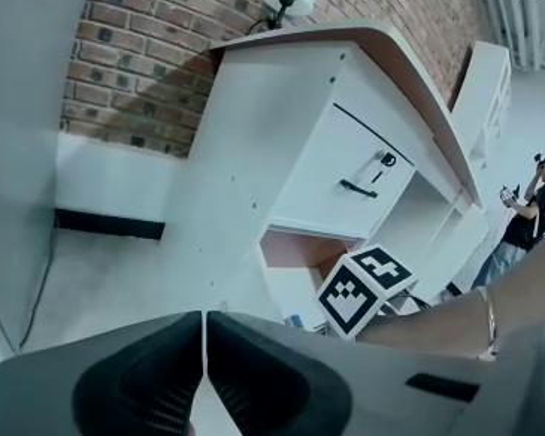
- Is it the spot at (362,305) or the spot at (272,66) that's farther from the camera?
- the spot at (272,66)
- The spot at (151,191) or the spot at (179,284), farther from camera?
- Farther: the spot at (151,191)
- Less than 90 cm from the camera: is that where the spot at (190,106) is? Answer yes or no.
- Yes.
